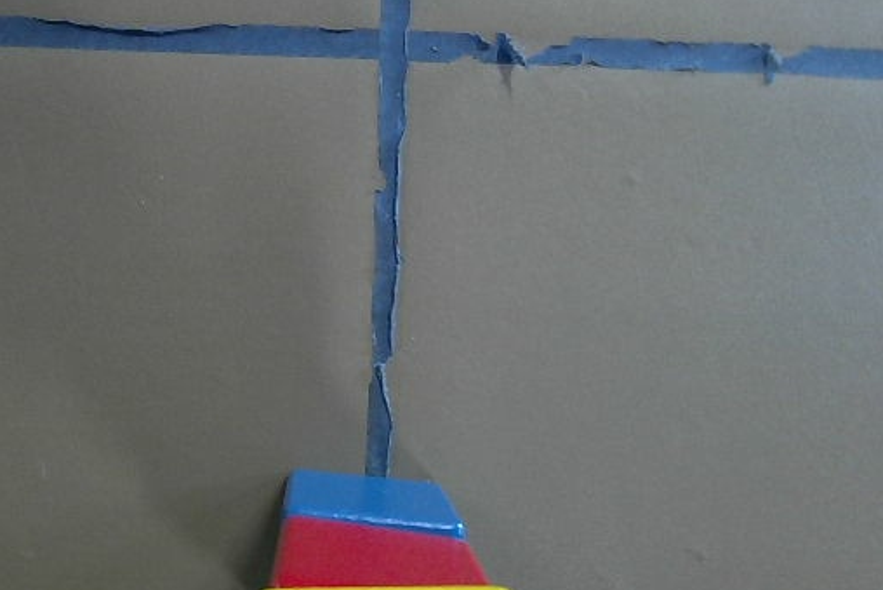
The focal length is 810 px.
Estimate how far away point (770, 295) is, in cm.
26.9
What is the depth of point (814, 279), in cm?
27.0
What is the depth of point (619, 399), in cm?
26.9
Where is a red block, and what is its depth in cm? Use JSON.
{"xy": [418, 552], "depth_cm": 20.4}
